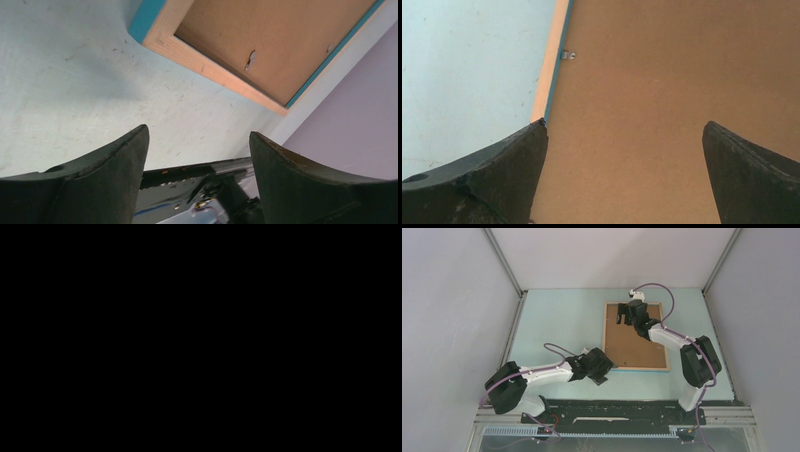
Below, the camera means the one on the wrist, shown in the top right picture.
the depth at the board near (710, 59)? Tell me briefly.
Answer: It's 26.7 centimetres away.
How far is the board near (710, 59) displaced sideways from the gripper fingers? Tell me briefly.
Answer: Around 8.4 centimetres to the right.
